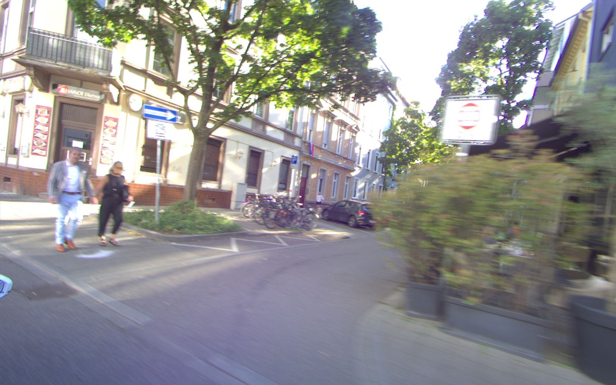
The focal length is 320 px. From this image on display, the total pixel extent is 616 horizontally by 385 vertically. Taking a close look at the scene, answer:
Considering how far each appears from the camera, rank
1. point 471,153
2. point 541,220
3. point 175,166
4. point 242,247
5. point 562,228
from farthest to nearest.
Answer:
point 175,166
point 242,247
point 471,153
point 562,228
point 541,220

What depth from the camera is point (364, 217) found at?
1713 cm

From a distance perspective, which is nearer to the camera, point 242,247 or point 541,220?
point 541,220

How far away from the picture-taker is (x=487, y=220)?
3.34 m

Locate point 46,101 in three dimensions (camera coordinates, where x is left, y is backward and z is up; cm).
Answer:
(877, -1054, 319)

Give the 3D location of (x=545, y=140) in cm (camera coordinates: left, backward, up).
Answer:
(-455, -611, 112)

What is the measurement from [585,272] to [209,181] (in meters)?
14.9

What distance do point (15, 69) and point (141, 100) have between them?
15.3 ft

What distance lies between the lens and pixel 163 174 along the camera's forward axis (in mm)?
13363

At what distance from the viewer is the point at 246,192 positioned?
17.4 metres

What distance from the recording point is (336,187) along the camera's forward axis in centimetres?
2799

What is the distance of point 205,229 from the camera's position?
27.0 feet

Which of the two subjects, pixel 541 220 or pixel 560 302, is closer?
pixel 541 220

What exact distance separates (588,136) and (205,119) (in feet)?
30.0

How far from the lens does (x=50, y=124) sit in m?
11.0

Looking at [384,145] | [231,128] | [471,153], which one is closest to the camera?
[471,153]

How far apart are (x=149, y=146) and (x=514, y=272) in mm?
13015

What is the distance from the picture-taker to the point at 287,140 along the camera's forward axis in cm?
2062

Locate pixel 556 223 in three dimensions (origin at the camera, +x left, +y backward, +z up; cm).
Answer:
(-274, -351, -24)

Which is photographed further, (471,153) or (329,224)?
(329,224)

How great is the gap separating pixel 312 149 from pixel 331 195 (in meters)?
5.60

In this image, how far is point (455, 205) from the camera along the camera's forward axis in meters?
4.23

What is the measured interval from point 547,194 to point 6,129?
16.7 meters
